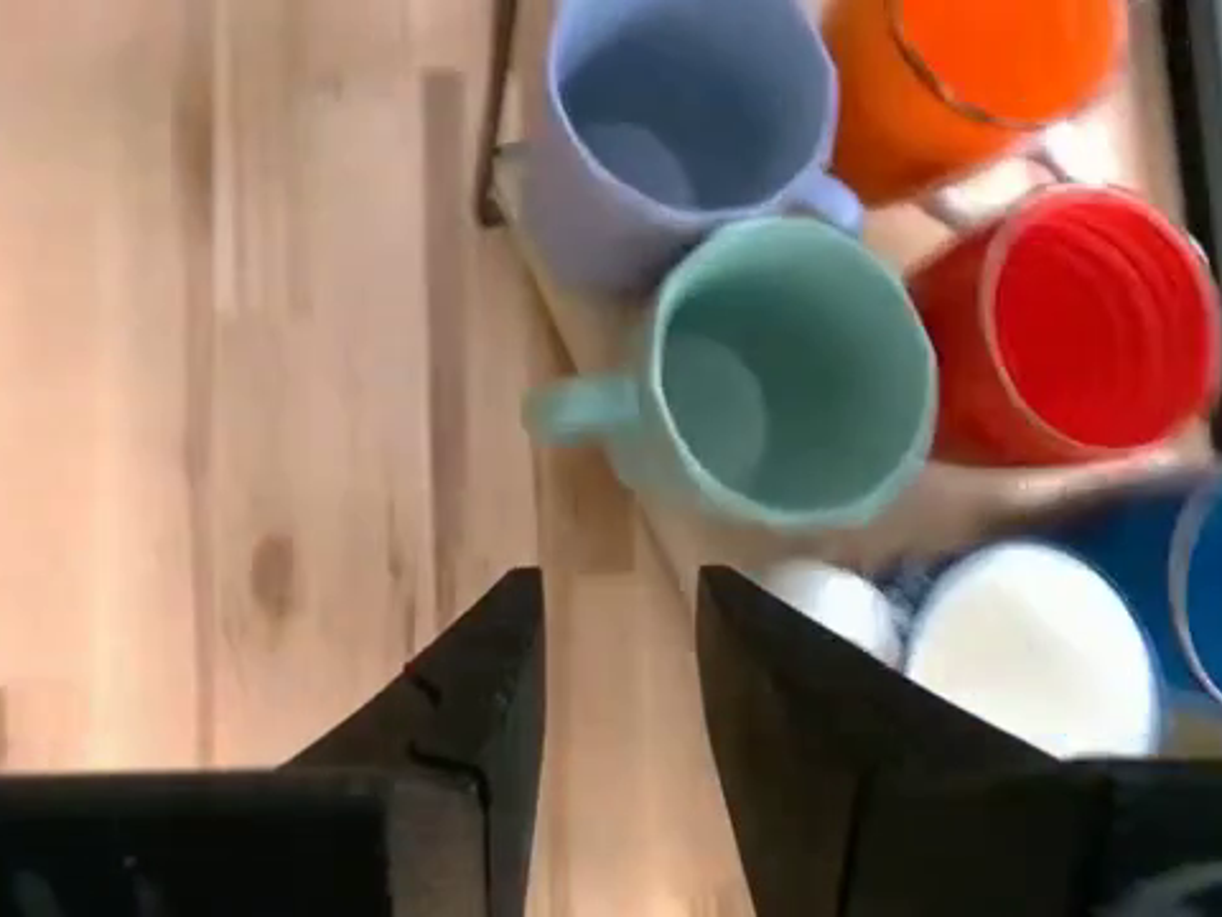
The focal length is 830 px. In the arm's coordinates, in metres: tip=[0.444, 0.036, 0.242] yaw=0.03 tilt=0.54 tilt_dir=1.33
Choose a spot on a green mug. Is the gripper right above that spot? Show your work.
Green mug: pixel (759, 419)
Where the gripper would land: (481, 600)
Gap right in the picture ≈ 0.092 m
Gap up in the picture ≈ 0.063 m
Picture right, in the arm's axes = (cos(yaw), sin(yaw)) = (cos(0.03), sin(0.03)) = (1.000, 0.030)
Picture up, in the arm's axes = (-sin(yaw), cos(yaw)) = (-0.030, 1.000)
Move = gap right * picture right + gap up * picture up = 0.092 * (1.000, 0.030) + 0.063 * (-0.030, 1.000) = (0.090, 0.066) m
Target = tip + move = (0.444, 0.036) + (0.090, 0.066) = (0.534, 0.102) m
Distance to move = sqrt(0.090^2 + 0.066^2) = 0.112 m
Lined up (within 0.02 m)? 0.112 >= 0.02, so no
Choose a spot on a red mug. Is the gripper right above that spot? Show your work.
Red mug: pixel (1065, 294)
Where the gripper would land: (481, 600)
Gap right in the picture ≈ 0.184 m
Gap up in the picture ≈ 0.101 m
Picture right, in the arm's axes = (cos(yaw), sin(yaw)) = (cos(0.03), sin(0.03)) = (1.000, 0.030)
Picture up, in the arm's axes = (-sin(yaw), cos(yaw)) = (-0.030, 1.000)
Move = gap right * picture right + gap up * picture up = 0.184 * (1.000, 0.030) + 0.101 * (-0.030, 1.000) = (0.181, 0.107) m
Target = tip + move = (0.444, 0.036) + (0.181, 0.107) = (0.625, 0.143) m
Distance to move = sqrt(0.181^2 + 0.107^2) = 0.210 m
Lined up (within 0.02 m)? 0.210 >= 0.02, so no
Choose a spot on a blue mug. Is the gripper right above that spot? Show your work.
Blue mug: pixel (1218, 546)
Where the gripper would land: (481, 600)
Gap right in the picture ≈ 0.242 m
Gap up in the picture ≈ 0.018 m
Picture right, in the arm's axes = (cos(yaw), sin(yaw)) = (cos(0.03), sin(0.03)) = (1.000, 0.030)
Picture up, in the arm's axes = (-sin(yaw), cos(yaw)) = (-0.030, 1.000)
Move = gap right * picture right + gap up * picture up = 0.242 * (1.000, 0.030) + 0.018 * (-0.030, 1.000) = (0.241, 0.025) m
Target = tip + move = (0.444, 0.036) + (0.241, 0.025) = (0.685, 0.061) m
Distance to move = sqrt(0.241^2 + 0.025^2) = 0.242 m
Lined up (within 0.02 m)? 0.242 >= 0.02, so no
